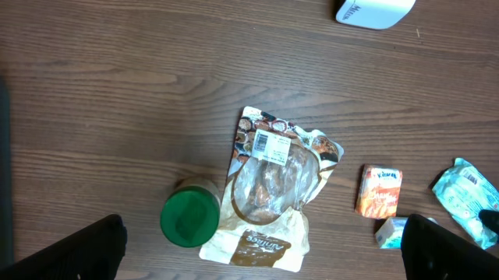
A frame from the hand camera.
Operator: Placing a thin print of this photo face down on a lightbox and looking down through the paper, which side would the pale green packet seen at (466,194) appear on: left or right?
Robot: Left.
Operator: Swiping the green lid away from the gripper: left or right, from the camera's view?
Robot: Left.
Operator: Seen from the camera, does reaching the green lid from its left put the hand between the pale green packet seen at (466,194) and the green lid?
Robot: No.
